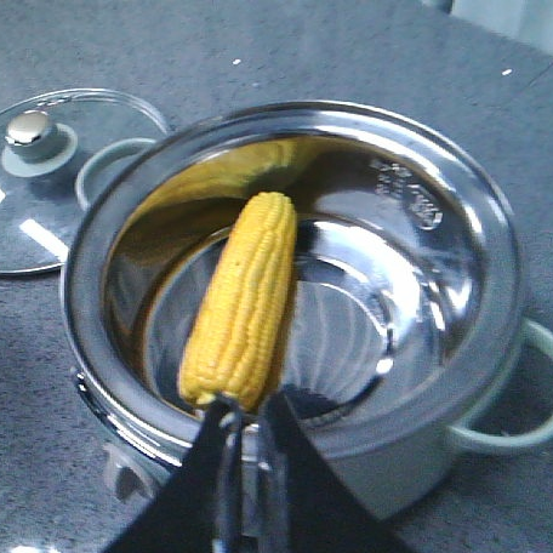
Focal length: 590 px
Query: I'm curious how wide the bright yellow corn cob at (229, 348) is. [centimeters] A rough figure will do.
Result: roughly 5 cm
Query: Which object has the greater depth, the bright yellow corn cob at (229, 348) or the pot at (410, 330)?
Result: I think the pot.
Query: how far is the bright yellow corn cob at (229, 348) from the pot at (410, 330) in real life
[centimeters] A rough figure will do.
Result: My estimate is 13 cm.
